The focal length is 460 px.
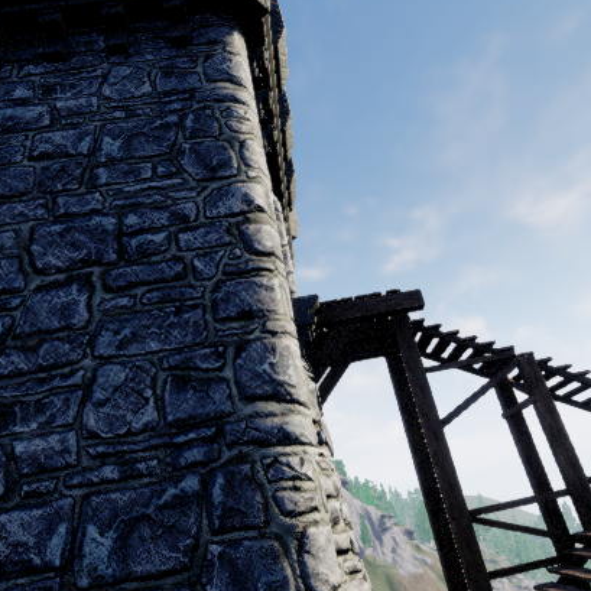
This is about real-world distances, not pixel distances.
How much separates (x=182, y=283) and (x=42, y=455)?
221 cm

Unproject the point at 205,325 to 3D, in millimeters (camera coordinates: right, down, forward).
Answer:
(-1008, 323, 5336)

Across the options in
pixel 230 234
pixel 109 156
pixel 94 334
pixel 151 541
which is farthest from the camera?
pixel 109 156

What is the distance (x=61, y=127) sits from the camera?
22.1 feet

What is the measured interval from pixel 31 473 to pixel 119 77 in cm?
570

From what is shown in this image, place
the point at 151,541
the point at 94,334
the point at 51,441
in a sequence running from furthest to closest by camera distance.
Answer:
1. the point at 94,334
2. the point at 51,441
3. the point at 151,541

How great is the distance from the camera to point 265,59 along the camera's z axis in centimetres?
851

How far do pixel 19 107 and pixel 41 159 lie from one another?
1.21 meters

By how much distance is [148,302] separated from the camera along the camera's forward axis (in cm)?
549

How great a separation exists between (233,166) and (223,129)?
0.74 metres

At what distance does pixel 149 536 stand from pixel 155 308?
2.29 metres

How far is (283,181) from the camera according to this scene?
12.8 m

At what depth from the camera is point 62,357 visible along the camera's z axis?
526 cm

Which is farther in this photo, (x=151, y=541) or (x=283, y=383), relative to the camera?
(x=283, y=383)

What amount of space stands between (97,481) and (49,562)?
28.0 inches

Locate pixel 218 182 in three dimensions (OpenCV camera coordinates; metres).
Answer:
(-1.03, -1.54, 6.19)

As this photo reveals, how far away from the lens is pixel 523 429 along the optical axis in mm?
10373

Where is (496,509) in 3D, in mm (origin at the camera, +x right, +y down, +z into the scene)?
(3587, 3769, 8430)

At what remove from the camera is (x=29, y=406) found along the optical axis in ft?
16.6

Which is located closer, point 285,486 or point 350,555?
point 285,486

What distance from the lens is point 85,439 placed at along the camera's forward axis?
4.88 m

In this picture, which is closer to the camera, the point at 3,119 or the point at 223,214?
the point at 223,214

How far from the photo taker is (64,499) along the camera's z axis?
4.67 meters
